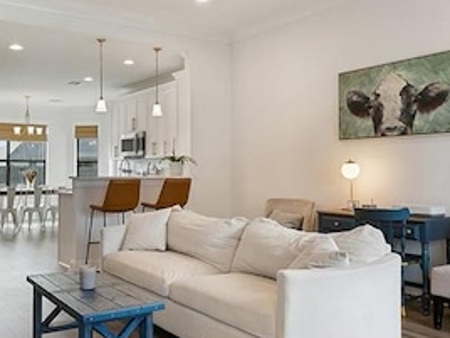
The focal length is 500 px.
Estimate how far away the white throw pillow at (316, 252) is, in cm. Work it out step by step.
Opposite edges: (290, 265), (350, 262)
Real span ≈ 32.2 cm
Span in the image = √((350 − 290)² + (265 − 262)²) = 60 px
Distance from the camera = focal length × real span / span in the image = 500 × 32.2 / 60 = 268.3 cm
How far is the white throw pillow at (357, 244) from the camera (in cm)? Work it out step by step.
Opposite edges: (330, 235), (392, 252)
Real span ≈ 35.4 cm
Span in the image = √((392 − 330)² + (252 − 235)²) = 64 px
Distance from the camera = focal length × real span / span in the image = 500 × 35.4 / 64 = 276.6 cm
